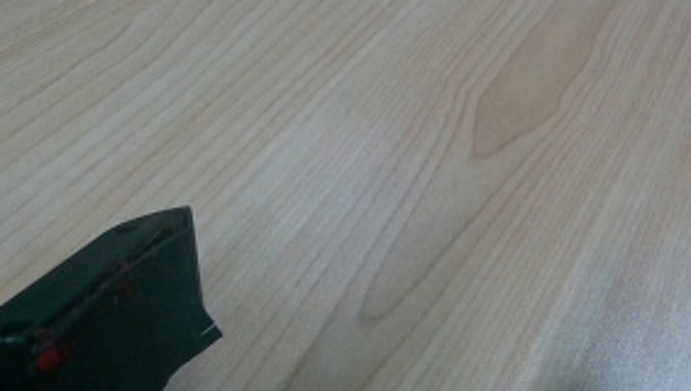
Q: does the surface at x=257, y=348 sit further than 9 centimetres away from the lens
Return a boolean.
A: true
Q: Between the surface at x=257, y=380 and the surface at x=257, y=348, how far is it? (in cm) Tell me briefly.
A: My estimate is 0.7 centimetres.
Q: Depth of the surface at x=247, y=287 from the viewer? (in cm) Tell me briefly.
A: Close to 13.1 centimetres.
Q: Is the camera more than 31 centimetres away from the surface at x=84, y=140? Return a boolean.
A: false
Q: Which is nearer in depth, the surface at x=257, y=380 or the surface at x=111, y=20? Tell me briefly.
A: The surface at x=257, y=380 is nearer the lens.
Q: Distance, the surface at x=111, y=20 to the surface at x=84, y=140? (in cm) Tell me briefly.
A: It comes to 5.7 centimetres.
